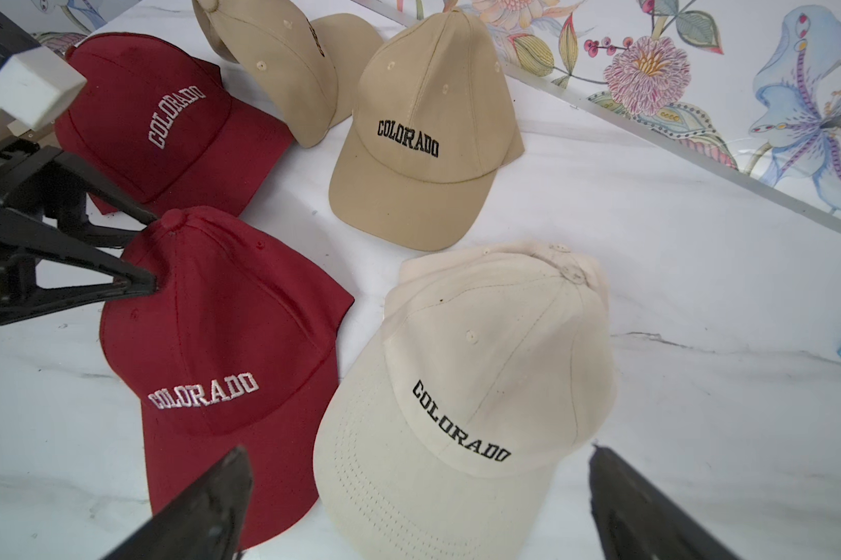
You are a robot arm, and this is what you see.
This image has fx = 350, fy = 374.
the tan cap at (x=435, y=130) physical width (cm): 19.0
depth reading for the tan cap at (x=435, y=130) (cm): 34.3
